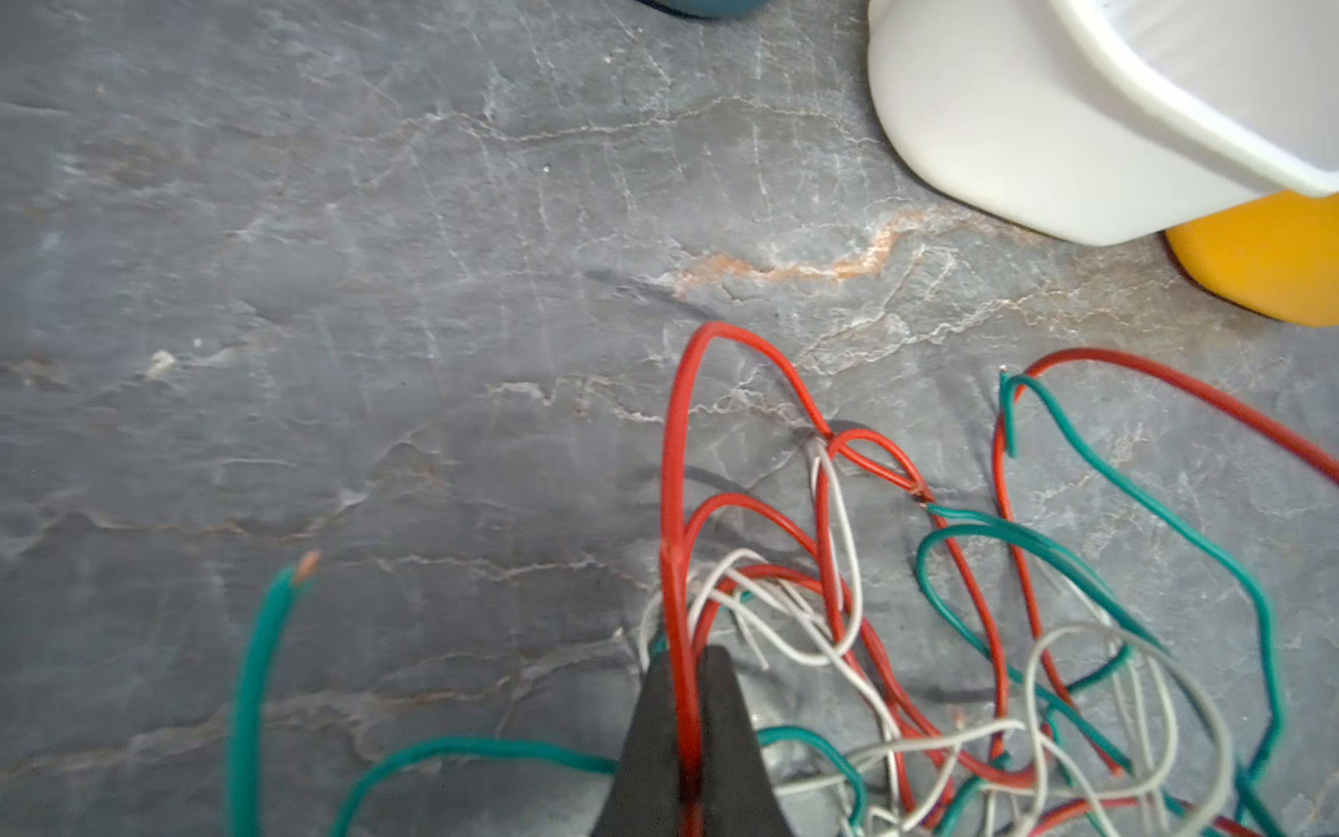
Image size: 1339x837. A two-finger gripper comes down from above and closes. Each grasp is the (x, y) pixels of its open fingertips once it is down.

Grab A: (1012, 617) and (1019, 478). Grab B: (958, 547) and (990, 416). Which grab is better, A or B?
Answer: A

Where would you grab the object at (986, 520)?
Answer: [[1014, 601], [1024, 495]]

